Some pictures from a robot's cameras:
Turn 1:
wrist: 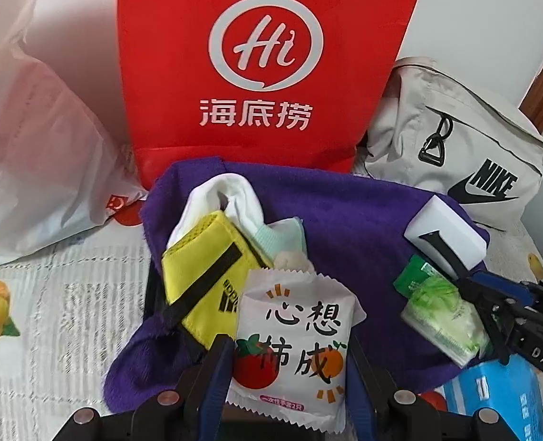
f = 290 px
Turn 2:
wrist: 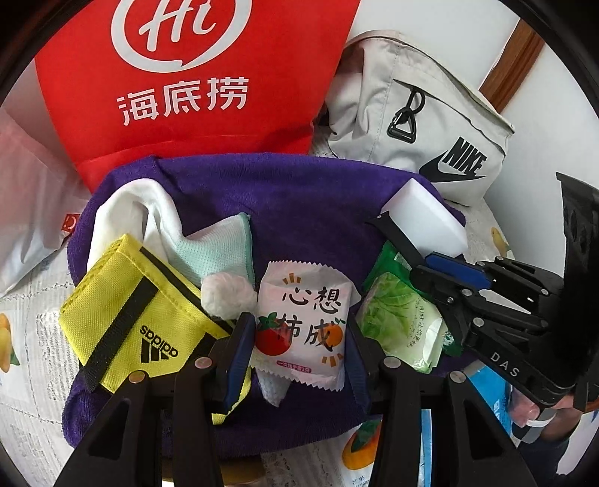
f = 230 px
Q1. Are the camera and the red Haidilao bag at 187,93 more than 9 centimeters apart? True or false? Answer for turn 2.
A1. True.

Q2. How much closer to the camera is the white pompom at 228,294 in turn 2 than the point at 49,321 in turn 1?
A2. 6.1 centimeters.

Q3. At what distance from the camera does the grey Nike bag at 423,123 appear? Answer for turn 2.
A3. 18.4 centimeters.

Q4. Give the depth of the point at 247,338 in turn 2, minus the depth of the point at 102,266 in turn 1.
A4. -12.2 centimeters.

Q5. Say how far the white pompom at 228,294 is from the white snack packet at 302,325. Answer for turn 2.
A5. 4.2 centimeters.

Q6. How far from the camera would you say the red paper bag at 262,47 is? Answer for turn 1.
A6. 19.5 centimeters.

